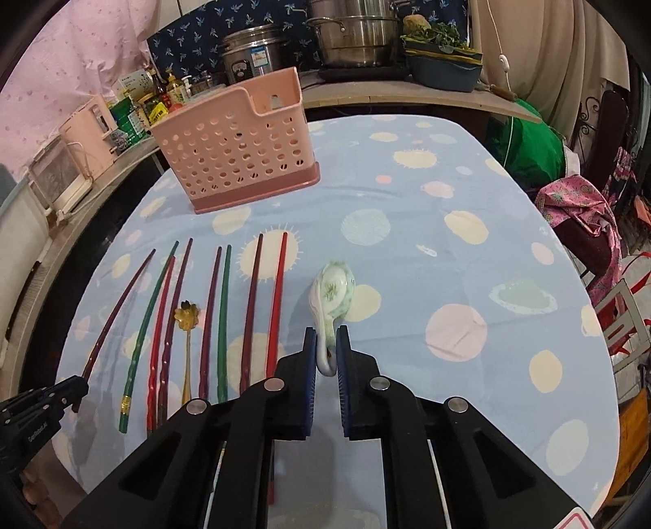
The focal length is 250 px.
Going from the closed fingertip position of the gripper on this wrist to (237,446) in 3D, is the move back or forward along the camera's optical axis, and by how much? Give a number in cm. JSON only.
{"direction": "back", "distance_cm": 7.9}

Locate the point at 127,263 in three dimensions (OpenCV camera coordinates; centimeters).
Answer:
(-29.5, -1.5, 28.7)

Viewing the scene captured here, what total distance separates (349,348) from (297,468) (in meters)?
0.102

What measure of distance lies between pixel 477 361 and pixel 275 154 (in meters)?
0.286

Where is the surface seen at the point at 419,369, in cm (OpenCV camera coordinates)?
(6.2, 6.5, 15.4)

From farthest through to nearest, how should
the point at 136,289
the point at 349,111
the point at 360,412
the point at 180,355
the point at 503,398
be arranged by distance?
the point at 349,111
the point at 136,289
the point at 180,355
the point at 503,398
the point at 360,412

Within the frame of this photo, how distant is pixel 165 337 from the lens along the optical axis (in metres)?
0.203

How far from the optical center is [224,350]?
187mm

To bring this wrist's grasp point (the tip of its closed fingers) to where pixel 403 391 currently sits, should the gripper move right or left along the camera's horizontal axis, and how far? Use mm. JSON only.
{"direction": "right", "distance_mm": 23}

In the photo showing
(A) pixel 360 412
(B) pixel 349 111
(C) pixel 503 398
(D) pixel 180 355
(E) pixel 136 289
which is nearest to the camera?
(A) pixel 360 412

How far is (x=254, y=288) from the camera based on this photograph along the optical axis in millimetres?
220

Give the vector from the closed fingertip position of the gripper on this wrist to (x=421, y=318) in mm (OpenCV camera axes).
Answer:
(68, -3, 46)

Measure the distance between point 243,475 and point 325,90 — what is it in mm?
730

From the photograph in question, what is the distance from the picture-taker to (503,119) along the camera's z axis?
536mm

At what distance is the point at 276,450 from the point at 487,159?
43.8 cm

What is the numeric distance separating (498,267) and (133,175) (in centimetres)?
81.7

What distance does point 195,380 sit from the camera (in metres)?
0.174

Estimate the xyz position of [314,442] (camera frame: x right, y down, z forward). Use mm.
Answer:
(-8, 109, 137)

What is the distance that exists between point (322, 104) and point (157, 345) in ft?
1.841

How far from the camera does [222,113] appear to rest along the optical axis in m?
0.212

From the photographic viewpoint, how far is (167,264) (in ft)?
0.866

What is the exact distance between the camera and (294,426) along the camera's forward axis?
6.4 cm

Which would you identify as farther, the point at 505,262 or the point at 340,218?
the point at 340,218

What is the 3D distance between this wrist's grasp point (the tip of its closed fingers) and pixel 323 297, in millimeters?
28

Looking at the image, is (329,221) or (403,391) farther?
(329,221)

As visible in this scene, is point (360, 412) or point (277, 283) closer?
point (360, 412)

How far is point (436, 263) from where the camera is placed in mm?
201
